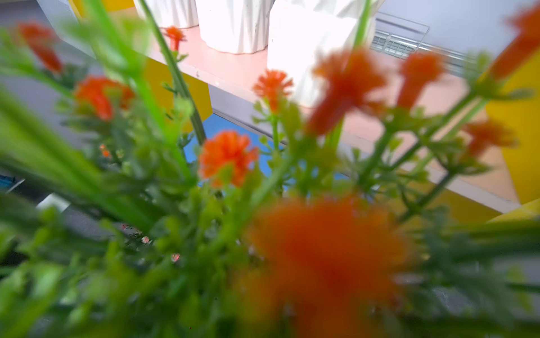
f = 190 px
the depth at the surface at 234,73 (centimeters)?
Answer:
Around 19.4 centimeters.
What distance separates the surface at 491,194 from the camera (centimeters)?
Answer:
Around 13.6 centimeters.
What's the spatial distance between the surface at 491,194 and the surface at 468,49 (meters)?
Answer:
Around 0.342 meters.
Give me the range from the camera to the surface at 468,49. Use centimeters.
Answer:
Around 33.2 centimeters.
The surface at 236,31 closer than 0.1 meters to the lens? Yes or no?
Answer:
No.
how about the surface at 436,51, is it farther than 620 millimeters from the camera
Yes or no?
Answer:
No.
